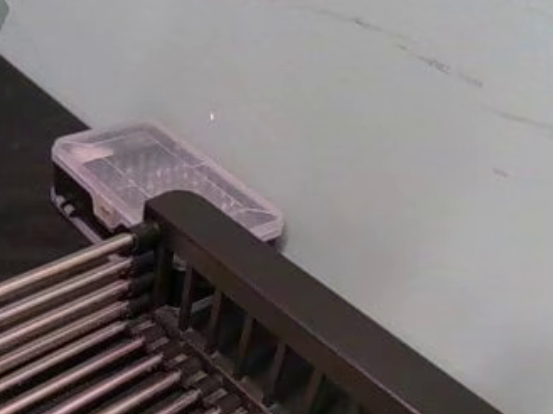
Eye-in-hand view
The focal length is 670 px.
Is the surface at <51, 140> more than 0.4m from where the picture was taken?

yes

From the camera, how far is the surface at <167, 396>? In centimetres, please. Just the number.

34.8

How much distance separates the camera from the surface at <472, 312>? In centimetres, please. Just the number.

35.8

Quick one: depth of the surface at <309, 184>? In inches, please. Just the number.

16.7

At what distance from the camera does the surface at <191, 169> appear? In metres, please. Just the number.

0.465

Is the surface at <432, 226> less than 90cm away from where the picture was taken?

yes

